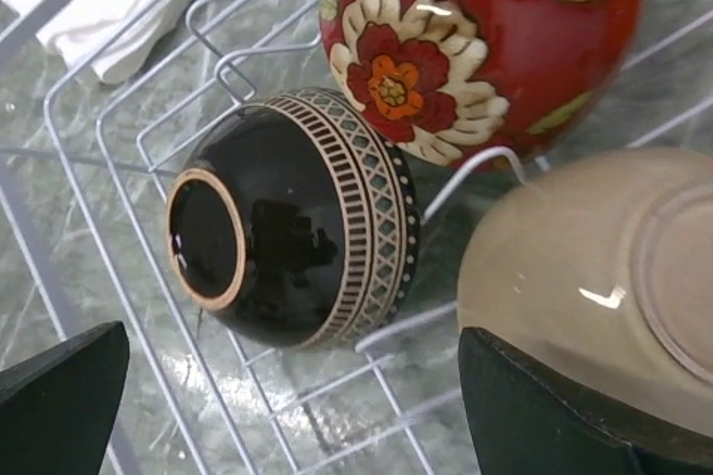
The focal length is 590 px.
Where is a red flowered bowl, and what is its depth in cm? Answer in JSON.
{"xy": [480, 30], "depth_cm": 17.1}
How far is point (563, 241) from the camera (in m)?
0.170
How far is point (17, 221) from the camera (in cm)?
23.4
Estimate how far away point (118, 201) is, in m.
0.359
